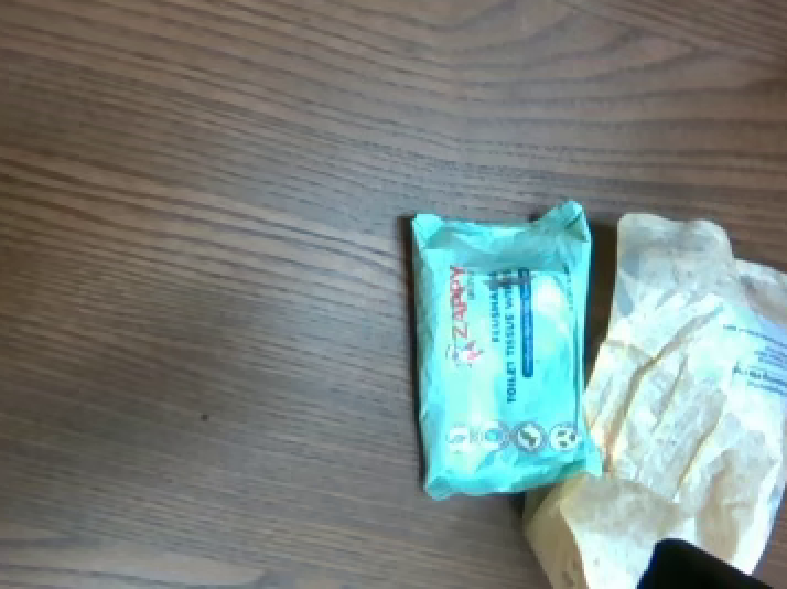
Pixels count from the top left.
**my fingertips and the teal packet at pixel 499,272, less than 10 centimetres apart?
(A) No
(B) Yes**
(A)

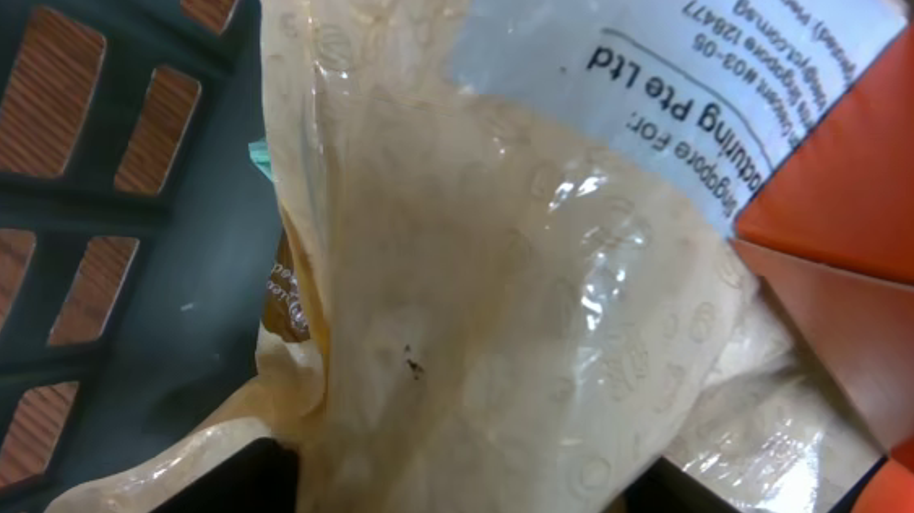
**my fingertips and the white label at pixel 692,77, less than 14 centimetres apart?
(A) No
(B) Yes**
(B)

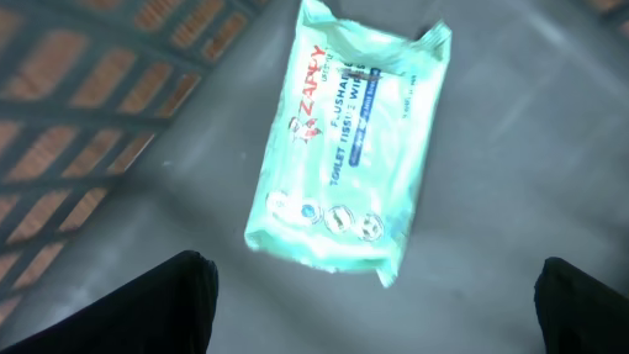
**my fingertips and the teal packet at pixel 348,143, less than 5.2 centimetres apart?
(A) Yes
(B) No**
(B)

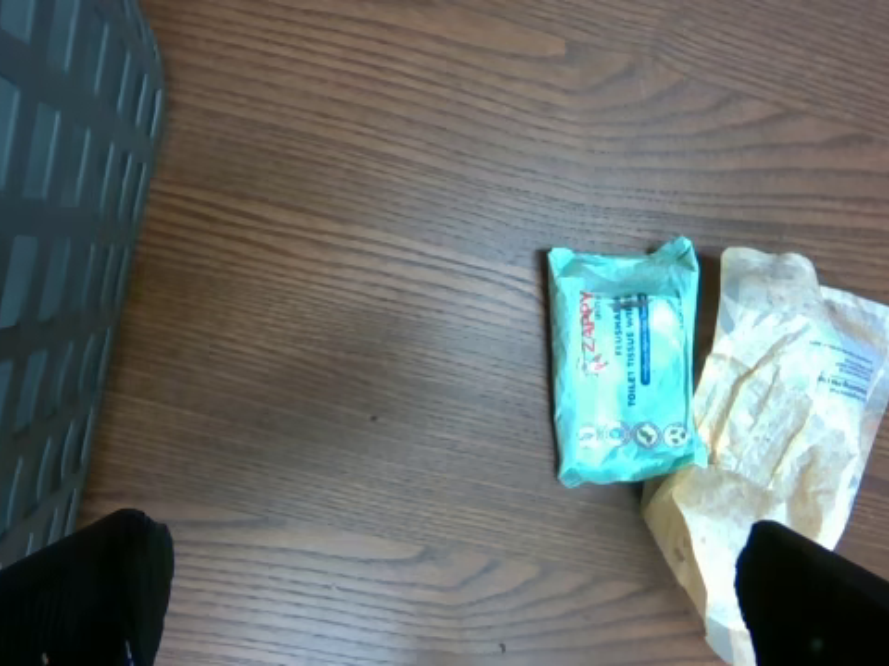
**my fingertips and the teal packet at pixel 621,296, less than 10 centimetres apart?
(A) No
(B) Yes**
(A)

